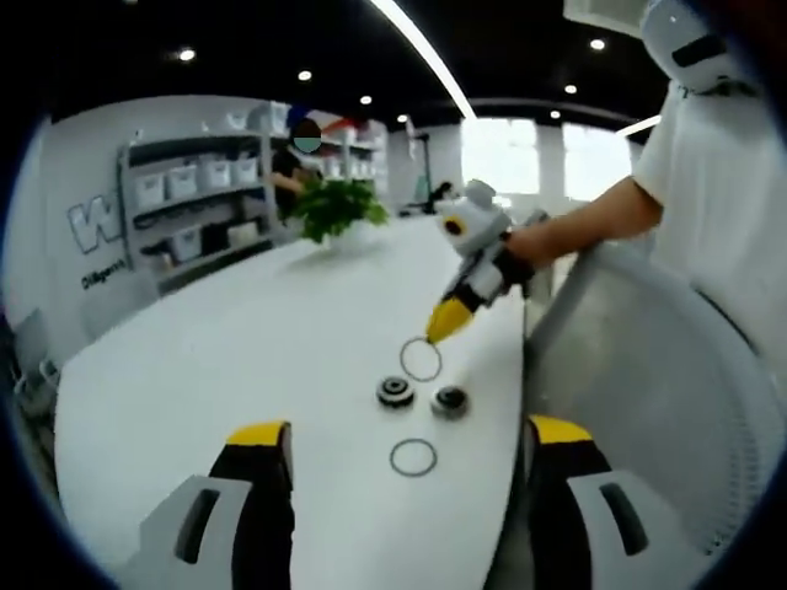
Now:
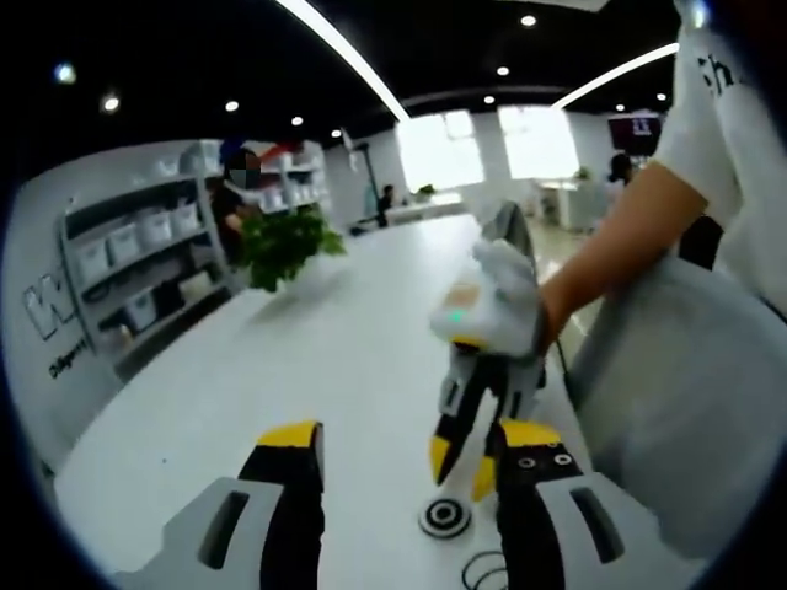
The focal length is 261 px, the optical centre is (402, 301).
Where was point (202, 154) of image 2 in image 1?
[270, 115]
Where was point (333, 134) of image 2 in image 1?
[399, 119]
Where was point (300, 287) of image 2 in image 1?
[343, 244]
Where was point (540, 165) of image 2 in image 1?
[594, 189]
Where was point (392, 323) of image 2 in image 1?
[408, 281]
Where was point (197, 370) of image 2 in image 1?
[238, 291]
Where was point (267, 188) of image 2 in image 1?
[327, 157]
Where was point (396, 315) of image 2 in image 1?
[414, 277]
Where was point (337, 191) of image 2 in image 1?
[394, 173]
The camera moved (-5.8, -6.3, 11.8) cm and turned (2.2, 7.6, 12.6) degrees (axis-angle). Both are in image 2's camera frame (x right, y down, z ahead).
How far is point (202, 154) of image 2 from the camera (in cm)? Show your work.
Same point in image 1: (270, 115)
Lens distortion: too large to triangulate
Depth by eye: about 160.8 cm
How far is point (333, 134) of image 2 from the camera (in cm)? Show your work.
Same point in image 1: (399, 119)
Lens distortion: too large to triangulate
Depth by eye: about 435.4 cm
